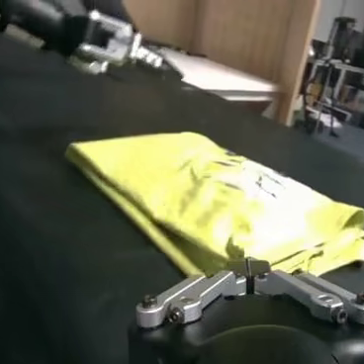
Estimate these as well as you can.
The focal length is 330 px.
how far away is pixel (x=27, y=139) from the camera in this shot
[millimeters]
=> roughly 442 millimeters
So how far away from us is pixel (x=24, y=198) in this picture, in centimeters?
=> roughly 33.1 centimeters
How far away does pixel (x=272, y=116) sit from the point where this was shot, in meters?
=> roughly 1.385 meters
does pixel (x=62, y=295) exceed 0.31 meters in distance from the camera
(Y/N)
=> N
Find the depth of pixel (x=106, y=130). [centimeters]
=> roughly 51.0 centimeters
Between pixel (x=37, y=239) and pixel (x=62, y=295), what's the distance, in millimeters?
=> roughly 66 millimeters
